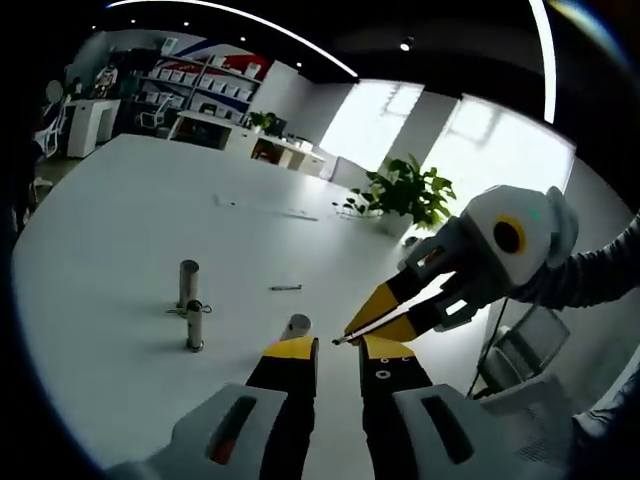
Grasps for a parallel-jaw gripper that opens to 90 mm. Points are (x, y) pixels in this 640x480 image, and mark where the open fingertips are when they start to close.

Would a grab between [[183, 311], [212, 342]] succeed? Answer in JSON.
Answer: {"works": true}

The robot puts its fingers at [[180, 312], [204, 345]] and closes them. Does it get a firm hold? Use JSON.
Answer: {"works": true}

